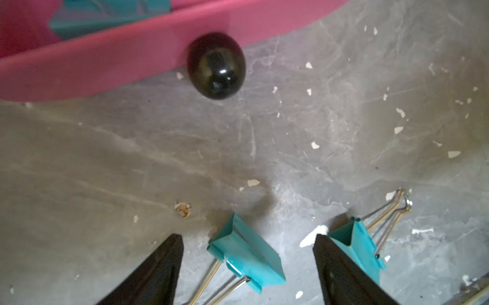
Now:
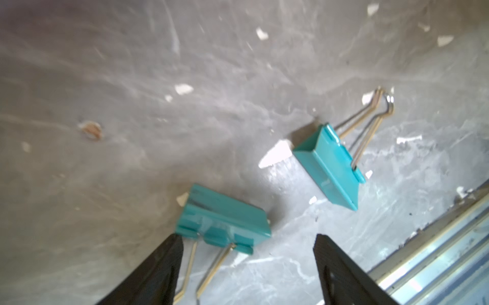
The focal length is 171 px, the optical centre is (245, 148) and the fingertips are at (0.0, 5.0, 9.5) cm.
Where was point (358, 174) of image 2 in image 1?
[380, 261]
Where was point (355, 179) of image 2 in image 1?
[377, 265]
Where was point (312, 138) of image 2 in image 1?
[346, 230]
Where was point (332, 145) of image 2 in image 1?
[361, 236]
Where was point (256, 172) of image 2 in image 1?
[297, 250]
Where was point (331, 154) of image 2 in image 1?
[360, 243]
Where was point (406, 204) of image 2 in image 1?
[417, 287]
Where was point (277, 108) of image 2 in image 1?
[320, 200]
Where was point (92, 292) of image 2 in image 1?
out of view
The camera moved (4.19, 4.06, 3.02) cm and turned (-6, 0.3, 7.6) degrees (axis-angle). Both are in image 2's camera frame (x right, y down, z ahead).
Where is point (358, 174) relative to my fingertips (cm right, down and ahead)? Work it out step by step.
Match in image 1: (380, 261)
Lens distortion: small, but non-square pixels can throw off triangulation
Depth ≈ 11.7 cm
Right of the camera = (x − centre x) × depth ÷ focal length = (358 − 245) × 11.7 ÷ 171 = 7.7 cm
Down from the camera = (y − centre y) × depth ÷ focal length = (174 − 148) × 11.7 ÷ 171 = 1.8 cm
Offset = (right, down, depth) − fingertips = (7.7, 1.8, 11.7) − (0.0, 5.0, 9.5) = (7.7, -3.2, 2.2) cm
Between the fingers? no
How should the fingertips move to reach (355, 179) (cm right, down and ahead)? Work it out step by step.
Match in image 1: (377, 265)
Lens distortion: small, but non-square pixels can throw off triangulation
Depth ≈ 11.6 cm
Right of the camera = (x − centre x) × depth ÷ focal length = (355 − 245) × 11.6 ÷ 171 = 7.5 cm
Down from the camera = (y − centre y) × depth ÷ focal length = (179 − 148) × 11.6 ÷ 171 = 2.1 cm
Offset = (right, down, depth) − fingertips = (7.5, 2.1, 11.6) − (0.0, 5.0, 9.5) = (7.5, -2.9, 2.1) cm
Between the fingers? no
